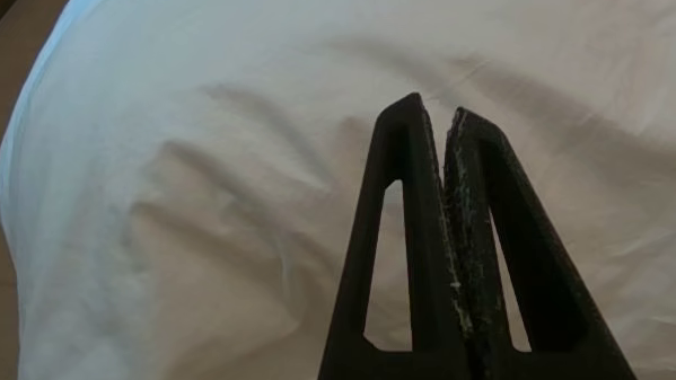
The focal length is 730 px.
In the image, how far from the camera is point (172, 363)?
40.8 cm

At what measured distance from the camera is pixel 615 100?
357mm

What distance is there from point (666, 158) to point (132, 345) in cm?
30.0

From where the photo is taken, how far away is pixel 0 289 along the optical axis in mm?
1077

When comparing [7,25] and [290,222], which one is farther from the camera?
[7,25]

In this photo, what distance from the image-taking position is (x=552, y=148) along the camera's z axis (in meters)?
0.37

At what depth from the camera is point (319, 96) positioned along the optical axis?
377 mm

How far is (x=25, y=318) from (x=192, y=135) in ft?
0.57

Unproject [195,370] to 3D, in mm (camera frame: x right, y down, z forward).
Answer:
(-78, 101, 418)

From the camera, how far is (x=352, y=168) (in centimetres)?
37.1

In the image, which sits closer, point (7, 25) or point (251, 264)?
point (251, 264)

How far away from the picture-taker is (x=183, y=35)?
0.42 m

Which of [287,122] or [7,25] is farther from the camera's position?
[7,25]

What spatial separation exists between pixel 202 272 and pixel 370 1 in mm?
175

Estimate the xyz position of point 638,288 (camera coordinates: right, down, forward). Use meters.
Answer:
(0.162, 0.053, 0.382)

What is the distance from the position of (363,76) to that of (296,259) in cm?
10.6

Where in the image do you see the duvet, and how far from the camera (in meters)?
(624, 36), 0.366 meters

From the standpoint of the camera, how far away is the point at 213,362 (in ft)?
1.39
